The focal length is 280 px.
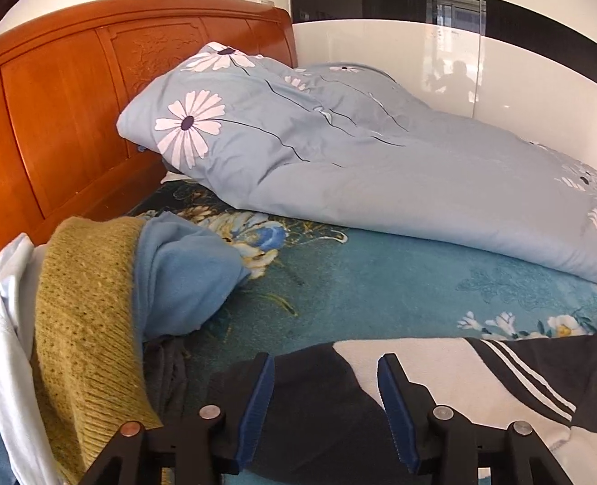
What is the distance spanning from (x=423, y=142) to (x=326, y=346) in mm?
609

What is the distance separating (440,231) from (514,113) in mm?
1435

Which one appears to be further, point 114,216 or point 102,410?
point 114,216

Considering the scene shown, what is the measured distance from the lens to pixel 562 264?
11.93 inches

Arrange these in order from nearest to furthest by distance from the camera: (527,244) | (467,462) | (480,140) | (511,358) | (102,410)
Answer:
(467,462) < (102,410) < (511,358) < (527,244) < (480,140)

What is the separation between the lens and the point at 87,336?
0.14 meters

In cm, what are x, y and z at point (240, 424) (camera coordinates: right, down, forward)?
(-1.9, 5.3, 6.8)

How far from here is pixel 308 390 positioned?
21.8 cm

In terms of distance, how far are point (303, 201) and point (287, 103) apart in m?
0.27

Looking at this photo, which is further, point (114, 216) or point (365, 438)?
point (114, 216)

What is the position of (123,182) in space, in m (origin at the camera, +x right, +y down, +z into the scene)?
(-0.434, -0.164, 0.581)

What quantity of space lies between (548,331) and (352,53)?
5.364ft

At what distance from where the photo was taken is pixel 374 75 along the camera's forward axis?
3.436 ft

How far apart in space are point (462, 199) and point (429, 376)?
30.9cm

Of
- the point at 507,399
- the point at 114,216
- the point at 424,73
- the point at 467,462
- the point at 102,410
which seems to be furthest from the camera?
the point at 424,73

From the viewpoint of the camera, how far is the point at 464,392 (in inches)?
7.80

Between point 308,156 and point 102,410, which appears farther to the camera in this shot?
point 308,156

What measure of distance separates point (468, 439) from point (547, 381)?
270mm

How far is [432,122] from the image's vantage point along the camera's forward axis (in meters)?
0.91

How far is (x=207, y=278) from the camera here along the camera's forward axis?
28.9 centimetres

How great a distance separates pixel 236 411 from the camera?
7.4 centimetres

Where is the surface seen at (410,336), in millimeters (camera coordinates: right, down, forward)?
(123, 102, 277)

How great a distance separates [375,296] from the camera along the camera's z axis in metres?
0.33
